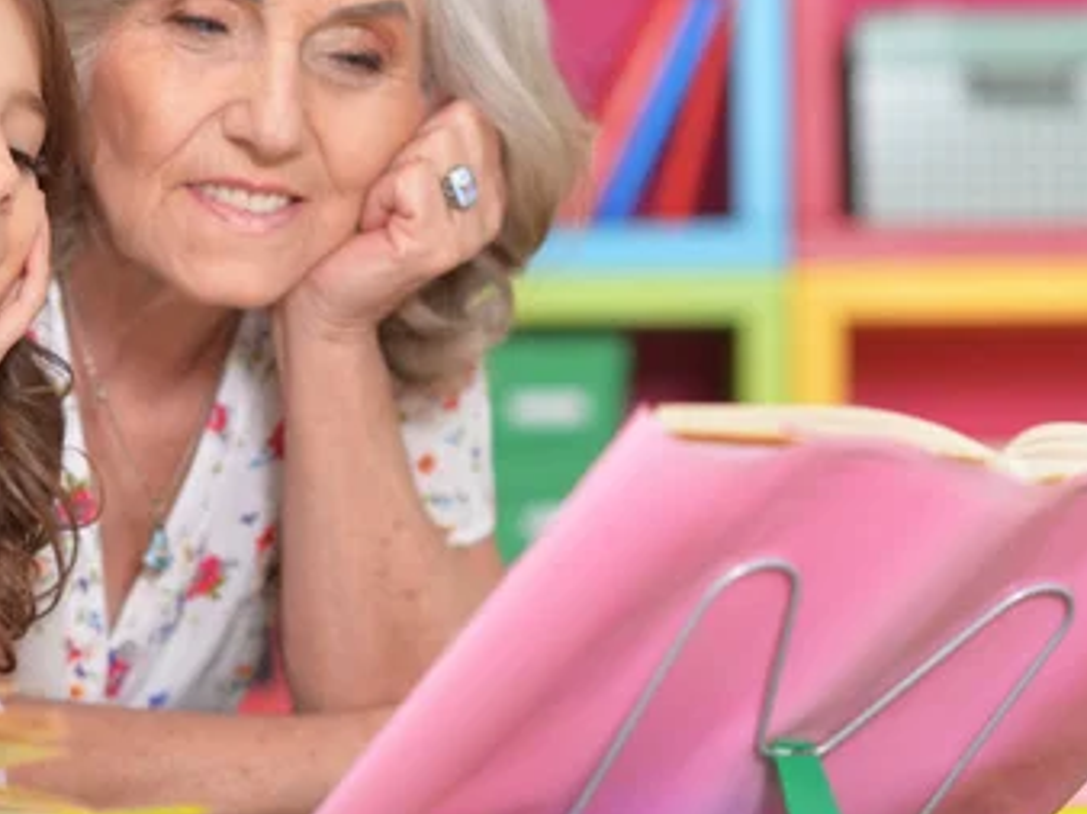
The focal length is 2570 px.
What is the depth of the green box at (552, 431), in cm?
288.7
